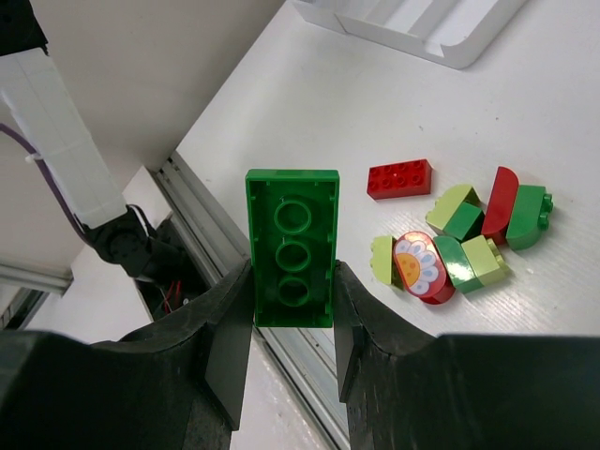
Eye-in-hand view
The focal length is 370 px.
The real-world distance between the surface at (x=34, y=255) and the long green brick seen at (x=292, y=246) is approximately 0.789 meters.
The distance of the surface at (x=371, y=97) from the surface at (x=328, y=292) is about 0.379 meters.
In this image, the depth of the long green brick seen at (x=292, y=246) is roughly 0.138 meters.
